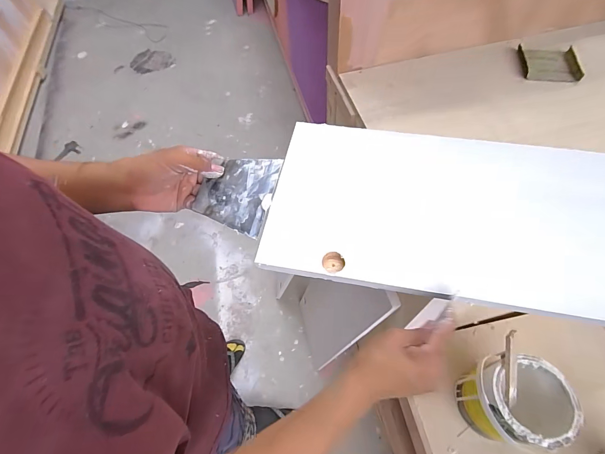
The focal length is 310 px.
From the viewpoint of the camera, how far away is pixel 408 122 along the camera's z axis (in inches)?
24.79

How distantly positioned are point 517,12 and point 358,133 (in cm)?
48.3

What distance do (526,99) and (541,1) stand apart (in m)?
0.248

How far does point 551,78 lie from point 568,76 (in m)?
0.033

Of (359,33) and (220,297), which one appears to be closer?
(359,33)

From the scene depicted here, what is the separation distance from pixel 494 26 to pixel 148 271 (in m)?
0.864

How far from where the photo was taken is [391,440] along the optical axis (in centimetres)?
112.8

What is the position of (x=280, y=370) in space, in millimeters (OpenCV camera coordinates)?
(-94, 601, 1312)

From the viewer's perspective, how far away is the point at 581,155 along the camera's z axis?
1.683 feet

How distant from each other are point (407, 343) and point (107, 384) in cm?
30.4

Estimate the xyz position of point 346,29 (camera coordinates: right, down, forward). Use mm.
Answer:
(87, -392, 622)

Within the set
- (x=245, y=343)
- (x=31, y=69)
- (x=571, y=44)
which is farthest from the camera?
(x=31, y=69)

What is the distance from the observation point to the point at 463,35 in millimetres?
711

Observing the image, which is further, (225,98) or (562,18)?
(225,98)

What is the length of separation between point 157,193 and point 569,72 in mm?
851

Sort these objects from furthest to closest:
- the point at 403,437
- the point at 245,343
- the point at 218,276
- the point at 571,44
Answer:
1. the point at 218,276
2. the point at 245,343
3. the point at 403,437
4. the point at 571,44

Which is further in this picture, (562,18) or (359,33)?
(562,18)

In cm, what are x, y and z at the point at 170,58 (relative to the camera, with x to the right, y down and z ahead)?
(-102.9, -131.3, 244.1)

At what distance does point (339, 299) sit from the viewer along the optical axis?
137.9 cm

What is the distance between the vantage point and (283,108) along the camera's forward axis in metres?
2.256

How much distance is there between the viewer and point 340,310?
4.494 feet

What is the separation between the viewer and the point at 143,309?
0.304 metres

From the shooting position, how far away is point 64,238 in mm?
256
